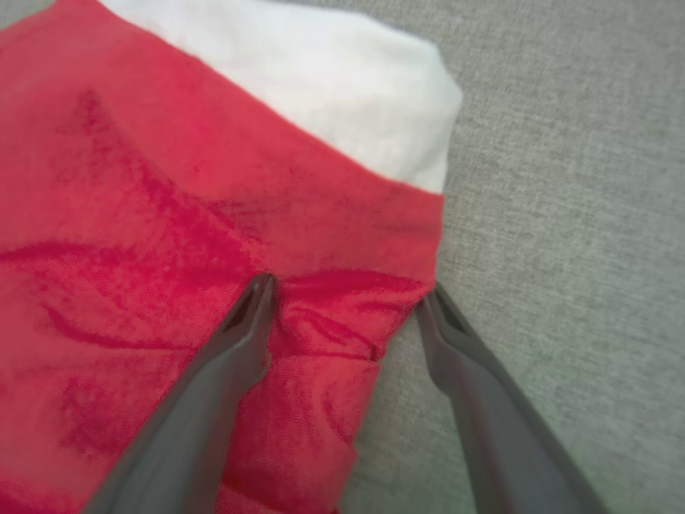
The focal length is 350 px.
1. Tell me the distance between point (549, 173) and point (647, 412). [cm] No need to be exact. Format: JSON
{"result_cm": 7}
2. What's the distance to point (499, 305) from the camera position? [cm] No need to be exact. Format: JSON
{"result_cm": 10}
3. Tell me how far into the scene point (549, 173) sits, measured from the camera. [cm] No need to be exact. Format: JSON
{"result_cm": 10}
4. How much distance separates the camera from point (603, 148)? [cm] No need to be exact. Format: JSON
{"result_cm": 10}
5. the depth at point (367, 457)? [cm] No need to be exact. Format: JSON
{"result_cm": 9}
6. Point (541, 374) and point (502, 52): which of them is farther from the lens? Format: JSON
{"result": "point (502, 52)"}
